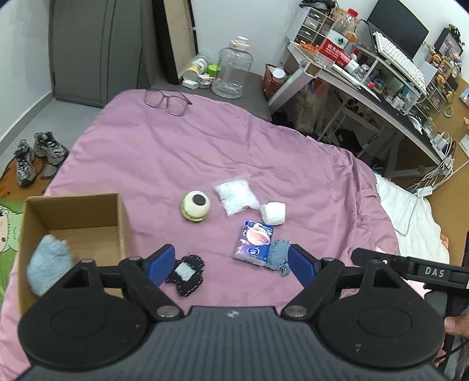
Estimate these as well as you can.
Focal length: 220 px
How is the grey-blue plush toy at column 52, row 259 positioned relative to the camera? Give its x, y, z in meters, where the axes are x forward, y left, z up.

(0.198, 0.227, -0.082)

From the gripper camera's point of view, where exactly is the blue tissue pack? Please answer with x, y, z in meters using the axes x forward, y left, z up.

(0.372, -0.043, -0.069)

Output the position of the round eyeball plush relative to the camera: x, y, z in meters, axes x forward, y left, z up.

(0.382, 0.063, -0.014)

